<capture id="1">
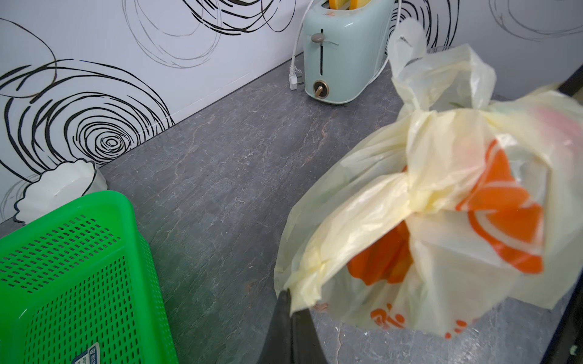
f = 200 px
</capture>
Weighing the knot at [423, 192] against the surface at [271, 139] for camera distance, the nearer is the knot at [423, 192].
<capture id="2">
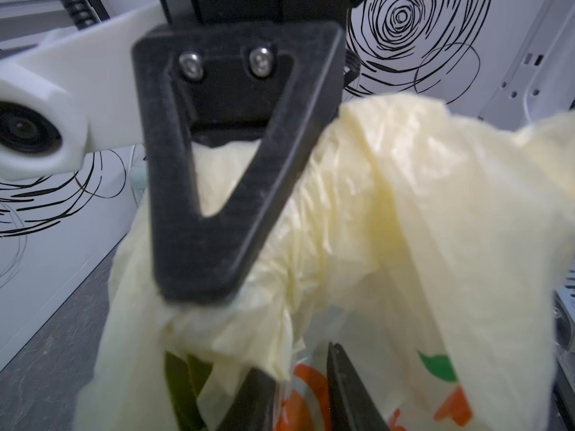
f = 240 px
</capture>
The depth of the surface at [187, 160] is 0.063 m.
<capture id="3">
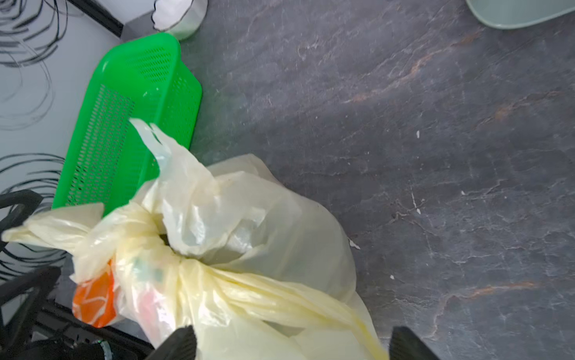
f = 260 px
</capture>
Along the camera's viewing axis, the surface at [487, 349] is 0.246 m out.
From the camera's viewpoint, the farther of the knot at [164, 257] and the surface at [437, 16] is the surface at [437, 16].
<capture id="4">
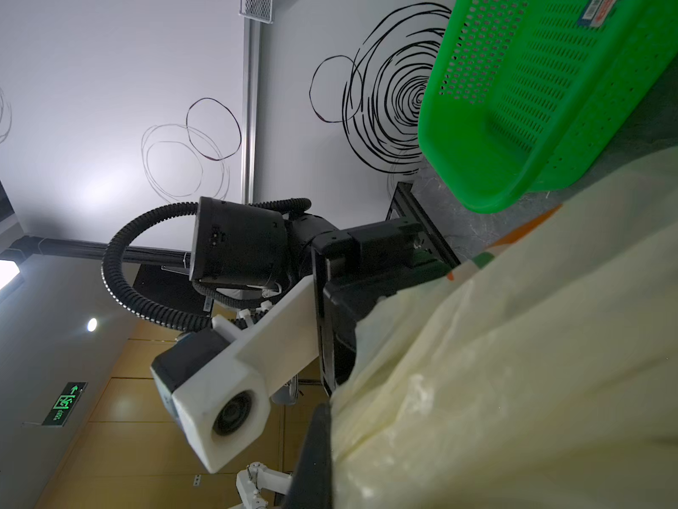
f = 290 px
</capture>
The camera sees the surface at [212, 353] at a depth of 0.122 m.
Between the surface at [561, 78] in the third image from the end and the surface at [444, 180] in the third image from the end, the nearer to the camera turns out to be the surface at [444, 180] in the third image from the end.
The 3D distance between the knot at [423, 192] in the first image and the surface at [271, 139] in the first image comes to 0.399 m.
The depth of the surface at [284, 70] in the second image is 0.072 m.
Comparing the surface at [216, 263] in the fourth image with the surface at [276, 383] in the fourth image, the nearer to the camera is the surface at [276, 383] in the fourth image.
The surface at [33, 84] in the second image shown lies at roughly 0.095 m from the camera.
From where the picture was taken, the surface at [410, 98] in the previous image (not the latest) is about 0.341 m away.
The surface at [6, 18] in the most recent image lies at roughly 0.482 m from the camera.
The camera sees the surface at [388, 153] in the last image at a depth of 0.698 m.
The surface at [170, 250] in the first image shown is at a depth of 0.339 m.
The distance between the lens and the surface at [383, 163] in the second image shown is 0.059 m.
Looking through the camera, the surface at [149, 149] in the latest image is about 0.628 m away.
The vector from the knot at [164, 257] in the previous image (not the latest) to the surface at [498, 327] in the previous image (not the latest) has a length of 0.306 m.
